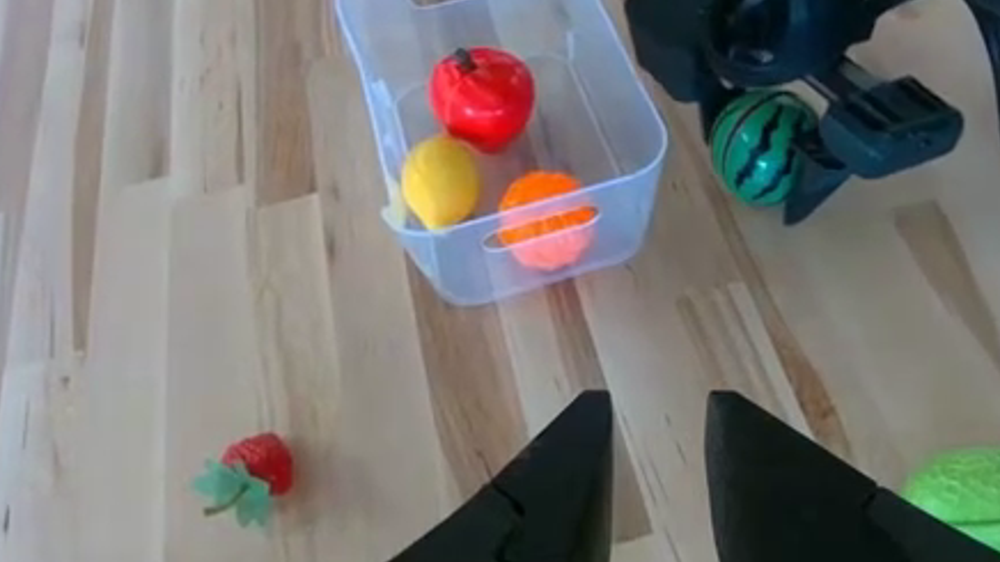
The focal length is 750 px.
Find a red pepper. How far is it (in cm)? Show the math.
Position in the image: (480, 92)
Endpoints: (432, 69), (530, 119)
Size in pixels = sqrt((530 - 432)^2 + (119 - 69)^2) = 110 px
Real size ≈ 6.1 cm
Distance from the camera = focal length * real size / size in pixels = 750 * 6.1 / 110 = 41.6 cm
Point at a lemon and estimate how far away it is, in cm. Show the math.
Position in the image: (441, 182)
Endpoints: (400, 181), (482, 181)
Size in pixels = 482 - 400 = 82 px
Real size ≈ 4.3 cm
Distance from the camera = focal length * real size / size in pixels = 750 * 4.3 / 82 = 39.3 cm
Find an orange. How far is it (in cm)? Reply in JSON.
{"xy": [553, 223], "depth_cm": 35.1}
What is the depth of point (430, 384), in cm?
38.3
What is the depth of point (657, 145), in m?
0.375
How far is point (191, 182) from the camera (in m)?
0.458
